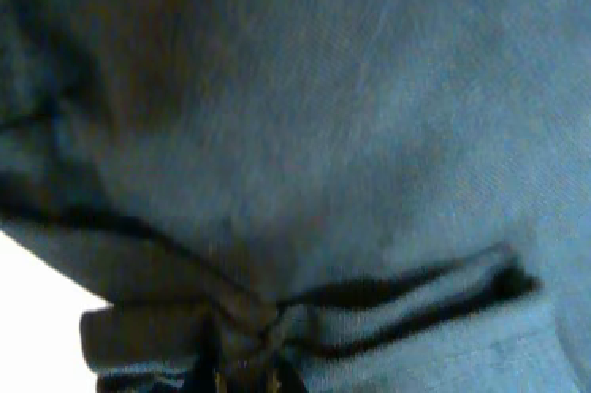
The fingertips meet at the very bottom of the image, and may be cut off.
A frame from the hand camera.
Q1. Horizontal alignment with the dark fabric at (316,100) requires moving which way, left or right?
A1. right

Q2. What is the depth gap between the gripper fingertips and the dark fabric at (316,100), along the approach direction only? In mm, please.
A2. 20 mm

